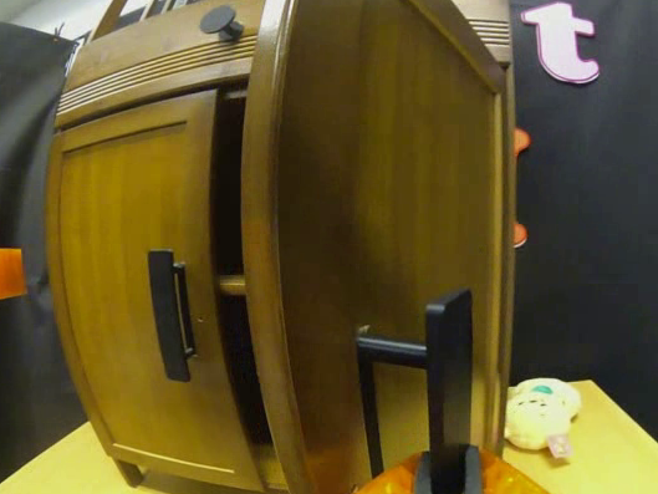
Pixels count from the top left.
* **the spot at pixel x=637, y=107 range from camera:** 31 in.
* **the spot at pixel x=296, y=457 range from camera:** 5 in.
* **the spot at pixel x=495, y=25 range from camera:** 13 in.
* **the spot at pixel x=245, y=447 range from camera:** 17 in.
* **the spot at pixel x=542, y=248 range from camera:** 36 in.
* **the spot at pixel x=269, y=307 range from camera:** 5 in.
